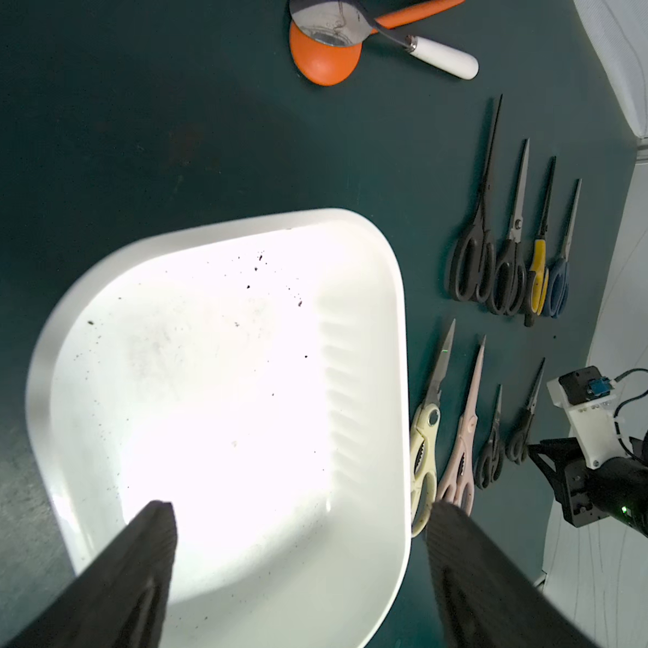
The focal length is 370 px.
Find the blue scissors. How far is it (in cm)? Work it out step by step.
Pixel: (561, 269)
Edge pixels: (552, 317), (577, 180)
Apparent size = sqrt((577 - 552)^2 + (317 - 180)^2) = 139 px
True size: about 16.1 cm
Distance = focal length * true size / apparent size = 370 * 16.1 / 139 = 42.9 cm
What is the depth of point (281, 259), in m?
0.208
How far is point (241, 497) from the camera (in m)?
0.220
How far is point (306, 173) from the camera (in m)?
0.214
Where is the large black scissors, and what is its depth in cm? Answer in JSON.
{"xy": [474, 251], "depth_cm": 31.6}
